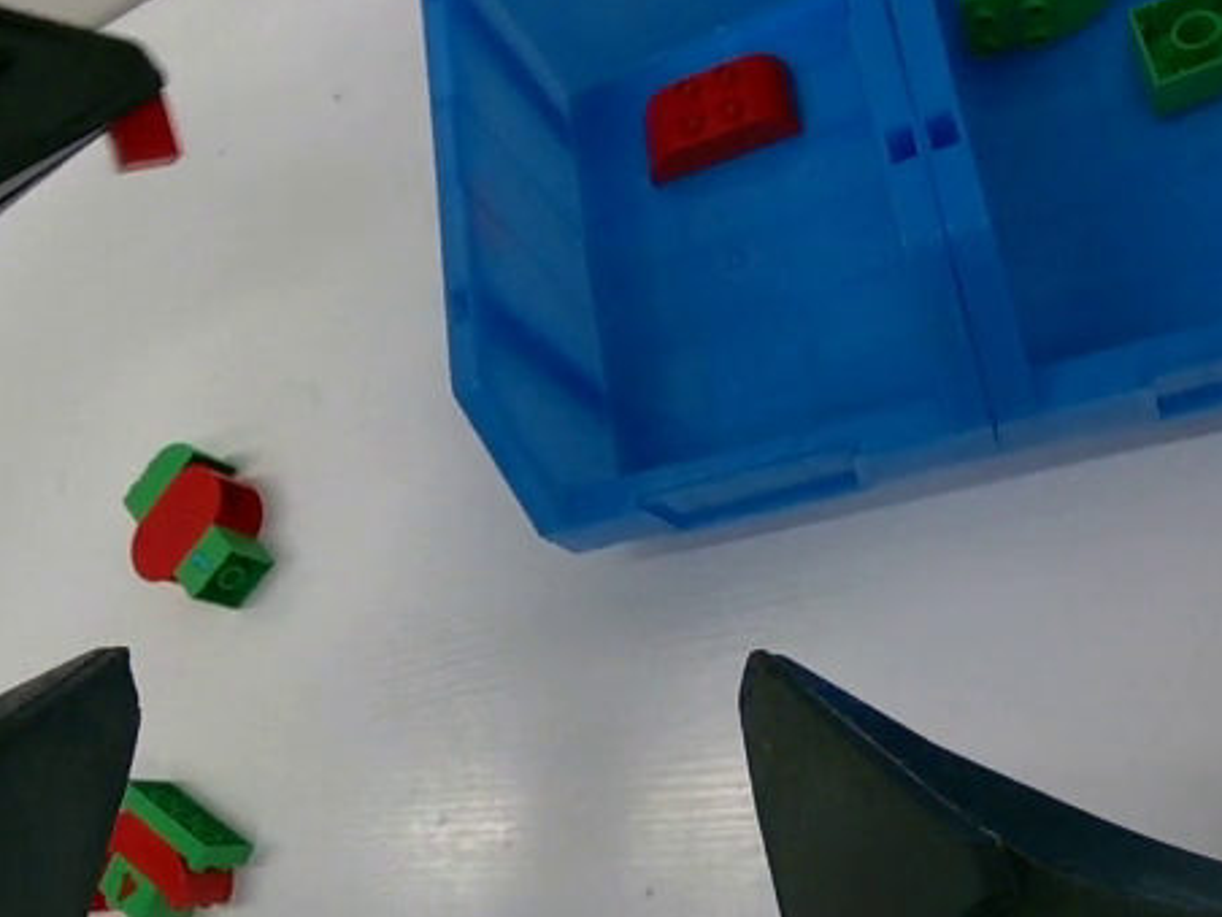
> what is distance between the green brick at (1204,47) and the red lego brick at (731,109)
roughly 6.2 inches
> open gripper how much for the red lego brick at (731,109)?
I'd put it at 1.4 inches.
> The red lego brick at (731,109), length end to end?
Somewhere around 2.3 inches.
